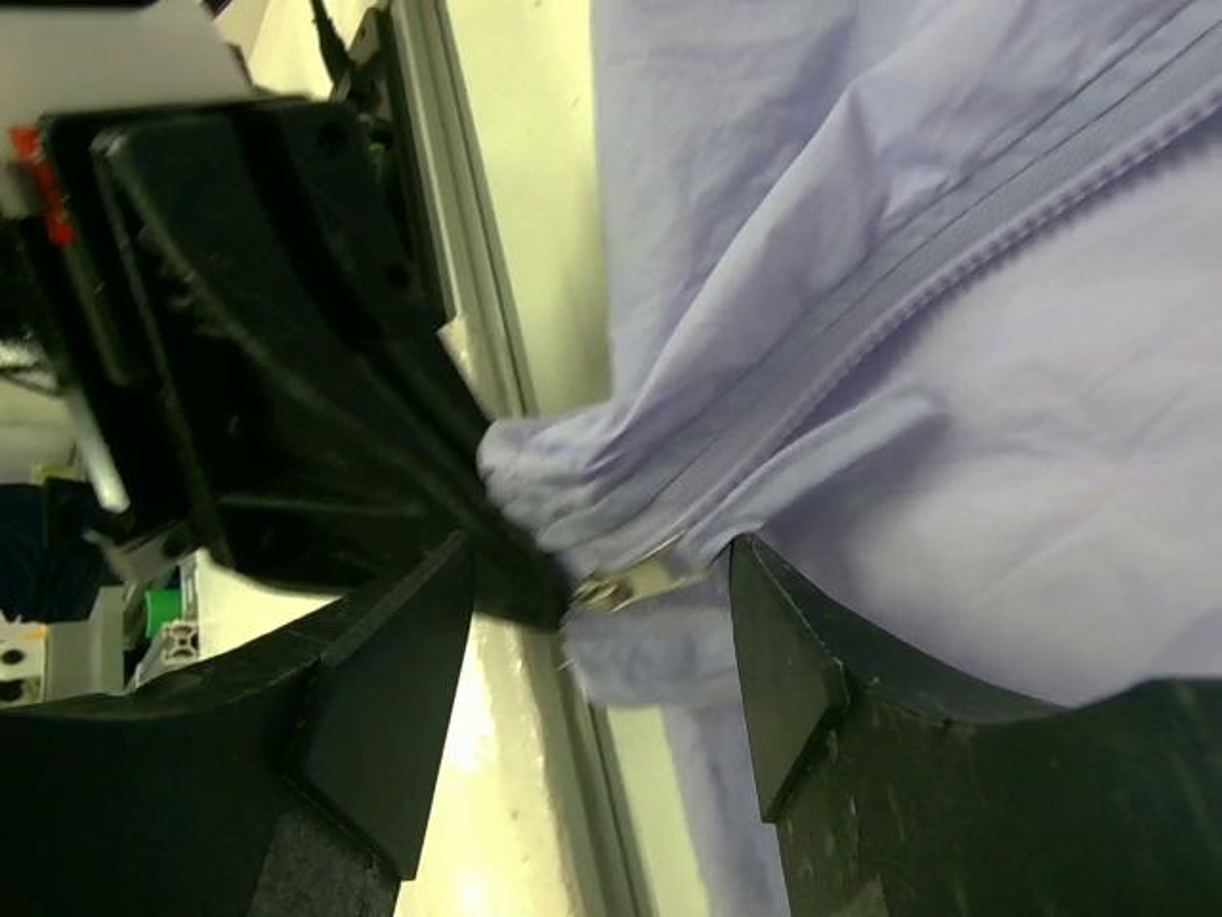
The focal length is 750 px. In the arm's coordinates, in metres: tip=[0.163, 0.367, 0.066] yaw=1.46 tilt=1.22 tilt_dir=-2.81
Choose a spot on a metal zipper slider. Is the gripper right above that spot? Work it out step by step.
Metal zipper slider: at (655, 574)
Going straight down, the gripper lands at: (619, 549)
Error right in the image ≈ 0.006 m
Error up in the image ≈ -0.004 m
Image right, in the arm's axes = (cos(yaw), sin(yaw)) = (cos(1.46), sin(1.46)) = (0.111, 0.994)
Image up, in the arm's axes = (-sin(yaw), cos(yaw)) = (-0.994, 0.111)
Move = error right × image right + error up × image up = 0.006 × (0.111, 0.994) + (-0.004) × (-0.994, 0.111) = (0.005, 0.006) m
New position = tip + move = (0.163, 0.367) + (0.005, 0.006) = (0.168, 0.373) m
Distance to move = √(0.005² + 0.006²) = 0.008 m
Lined up (within 0.02 m)? 0.008 < 0.02, so yes
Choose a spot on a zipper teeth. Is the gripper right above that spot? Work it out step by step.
Zipper teeth: at (1165, 134)
Going straight down, the gripper lands at: (619, 549)
Error right in the image ≈ 0.090 m
Error up in the image ≈ 0.064 m
Image right, in the arm's axes = (cos(yaw), sin(yaw)) = (cos(1.46), sin(1.46)) = (0.111, 0.994)
Image up, in the arm's axes = (-sin(yaw), cos(yaw)) = (-0.994, 0.111)
Move = error right × image right + error up × image up = 0.090 × (0.111, 0.994) + 0.064 × (-0.994, 0.111) = (-0.054, 0.097) m
New position = tip + move = (0.163, 0.367) + (-0.054, 0.097) = (0.109, 0.464) m
Distance to move = √((-0.054)² + 0.097²) = 0.111 m
Lined up (within 0.02 m)? 0.111 ≥ 0.02, so no
